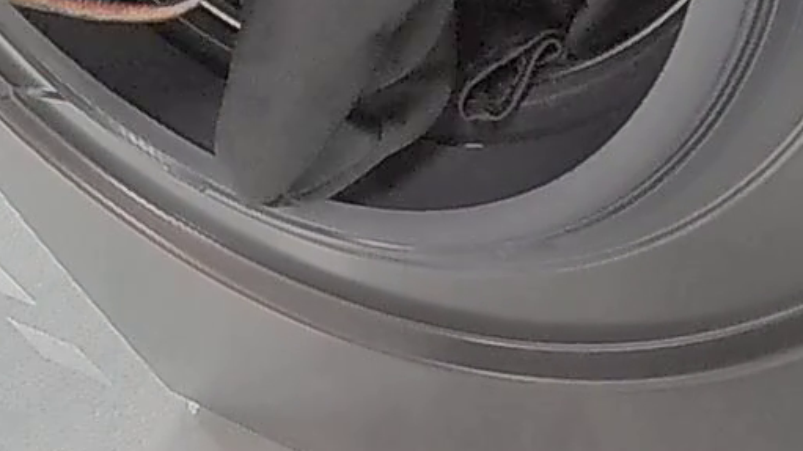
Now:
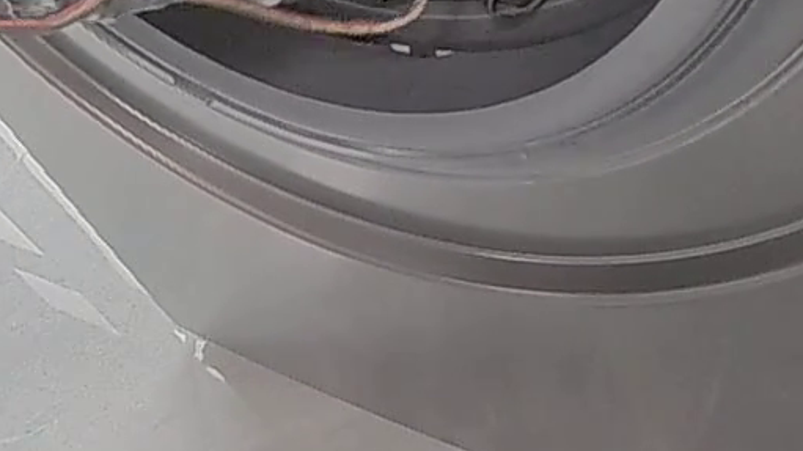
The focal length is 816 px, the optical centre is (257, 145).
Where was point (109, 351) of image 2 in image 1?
[104, 413]
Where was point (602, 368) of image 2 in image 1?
[583, 445]
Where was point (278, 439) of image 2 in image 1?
out of view
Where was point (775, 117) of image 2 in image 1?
[740, 223]
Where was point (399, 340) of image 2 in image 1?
[388, 413]
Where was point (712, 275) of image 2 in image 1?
[685, 364]
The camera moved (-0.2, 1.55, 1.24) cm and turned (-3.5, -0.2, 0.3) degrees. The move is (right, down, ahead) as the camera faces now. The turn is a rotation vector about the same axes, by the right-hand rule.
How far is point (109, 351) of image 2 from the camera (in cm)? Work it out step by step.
Same point in image 1: (104, 413)
Lens distortion: too large to triangulate
Estimated depth: about 71.9 cm
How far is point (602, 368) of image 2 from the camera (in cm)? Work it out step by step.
Same point in image 1: (583, 445)
Lens distortion: too large to triangulate
Estimated depth: about 32.6 cm
